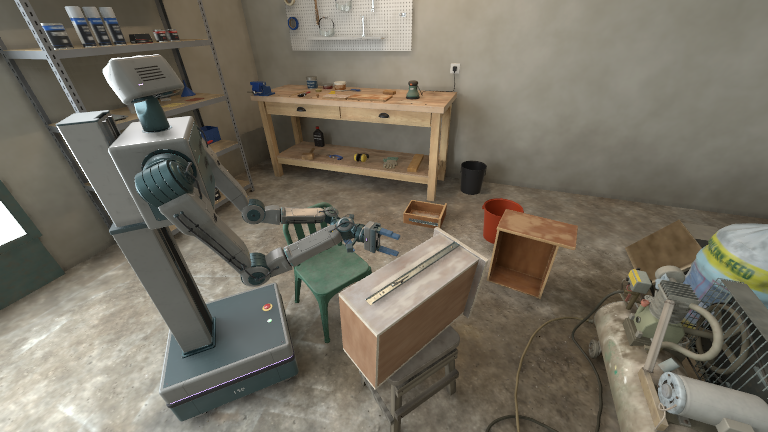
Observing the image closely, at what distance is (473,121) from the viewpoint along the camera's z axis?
2.977 meters

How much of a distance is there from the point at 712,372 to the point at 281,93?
11.294 ft

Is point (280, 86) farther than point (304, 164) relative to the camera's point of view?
Yes

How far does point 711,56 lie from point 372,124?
2.724m

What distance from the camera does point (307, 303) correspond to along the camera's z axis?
6.229 feet

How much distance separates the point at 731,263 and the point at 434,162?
187.1 centimetres

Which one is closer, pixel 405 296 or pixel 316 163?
pixel 405 296

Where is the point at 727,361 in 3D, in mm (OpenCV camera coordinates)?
(1322, 560, 1183)

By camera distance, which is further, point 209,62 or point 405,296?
point 209,62

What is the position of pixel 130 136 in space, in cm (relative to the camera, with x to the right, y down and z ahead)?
(-74.8, -23.4, 90.7)

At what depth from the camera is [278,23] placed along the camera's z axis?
316.3 cm

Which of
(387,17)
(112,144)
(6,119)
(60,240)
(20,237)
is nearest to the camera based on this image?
(112,144)

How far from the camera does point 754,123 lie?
2.280 metres

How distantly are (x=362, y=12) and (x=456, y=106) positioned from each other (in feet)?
3.982

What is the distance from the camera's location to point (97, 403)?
55.99 inches

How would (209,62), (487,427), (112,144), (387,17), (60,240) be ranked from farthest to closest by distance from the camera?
(209,62) → (387,17) → (60,240) → (487,427) → (112,144)

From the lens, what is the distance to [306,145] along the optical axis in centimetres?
361.3

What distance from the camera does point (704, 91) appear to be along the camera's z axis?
2287mm

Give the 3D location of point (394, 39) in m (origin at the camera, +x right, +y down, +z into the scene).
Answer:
(0.097, -1.625, 2.831)

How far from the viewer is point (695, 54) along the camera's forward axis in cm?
220.5

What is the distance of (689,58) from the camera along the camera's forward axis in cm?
222.6

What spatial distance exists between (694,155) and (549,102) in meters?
1.208

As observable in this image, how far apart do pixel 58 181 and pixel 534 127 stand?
145.80 inches
